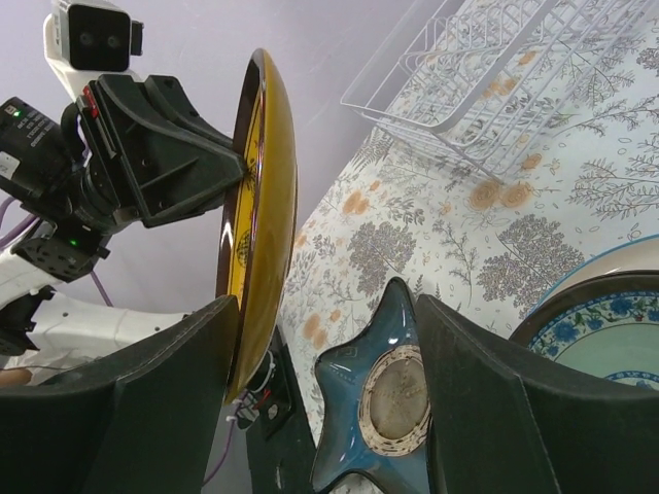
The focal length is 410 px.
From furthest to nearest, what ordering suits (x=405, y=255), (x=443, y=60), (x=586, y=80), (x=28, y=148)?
(x=443, y=60) → (x=405, y=255) → (x=586, y=80) → (x=28, y=148)

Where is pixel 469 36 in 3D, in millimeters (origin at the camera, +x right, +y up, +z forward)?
(219, 339, 632)

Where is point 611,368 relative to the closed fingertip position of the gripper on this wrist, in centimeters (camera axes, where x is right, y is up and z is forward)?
(15.7, -4.6, 7.2)

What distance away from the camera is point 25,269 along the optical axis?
39.0 cm

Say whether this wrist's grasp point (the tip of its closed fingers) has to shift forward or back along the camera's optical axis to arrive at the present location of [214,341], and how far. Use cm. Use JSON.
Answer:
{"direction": "back", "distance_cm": 3.0}

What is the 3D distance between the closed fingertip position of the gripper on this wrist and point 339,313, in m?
0.408

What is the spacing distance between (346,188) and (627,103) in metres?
0.445

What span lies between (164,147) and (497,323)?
0.967 feet

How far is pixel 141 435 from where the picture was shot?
74 millimetres

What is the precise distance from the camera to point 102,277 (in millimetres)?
819

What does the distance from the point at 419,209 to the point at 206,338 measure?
0.439 meters

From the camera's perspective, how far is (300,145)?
798 millimetres

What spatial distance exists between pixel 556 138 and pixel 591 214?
10.4cm

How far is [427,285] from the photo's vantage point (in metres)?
0.438

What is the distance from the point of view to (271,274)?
0.395ft

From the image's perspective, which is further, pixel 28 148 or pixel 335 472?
pixel 335 472

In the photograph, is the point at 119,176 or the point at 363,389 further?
the point at 363,389

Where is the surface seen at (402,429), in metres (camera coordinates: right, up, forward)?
(0.065, -0.160, 0.362)

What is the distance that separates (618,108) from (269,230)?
1.236ft

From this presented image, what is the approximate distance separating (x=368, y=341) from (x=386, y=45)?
58.2 cm

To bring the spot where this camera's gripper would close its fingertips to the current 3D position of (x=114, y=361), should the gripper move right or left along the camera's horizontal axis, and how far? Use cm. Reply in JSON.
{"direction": "left", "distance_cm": 4.4}

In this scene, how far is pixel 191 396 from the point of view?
0.099 m

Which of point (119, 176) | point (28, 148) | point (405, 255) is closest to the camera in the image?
point (119, 176)

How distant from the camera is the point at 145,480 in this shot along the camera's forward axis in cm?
7.7

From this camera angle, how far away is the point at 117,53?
0.285m

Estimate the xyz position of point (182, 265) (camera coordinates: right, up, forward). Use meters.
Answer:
(-0.309, -0.028, 0.848)

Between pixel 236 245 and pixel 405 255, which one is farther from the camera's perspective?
pixel 405 255
